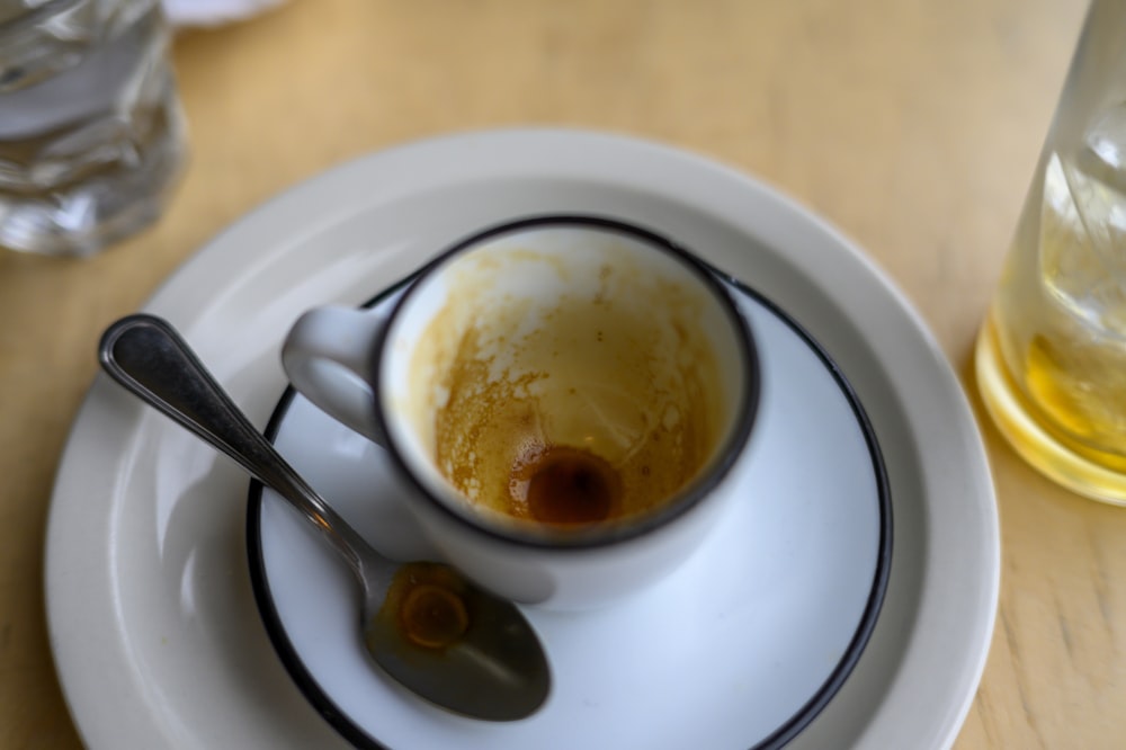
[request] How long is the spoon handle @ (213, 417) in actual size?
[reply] 6.5 cm.
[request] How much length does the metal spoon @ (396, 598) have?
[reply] 10.1 cm.
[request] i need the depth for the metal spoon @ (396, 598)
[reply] 25.4 cm.
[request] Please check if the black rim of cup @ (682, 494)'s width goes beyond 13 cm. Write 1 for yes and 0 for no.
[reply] 0
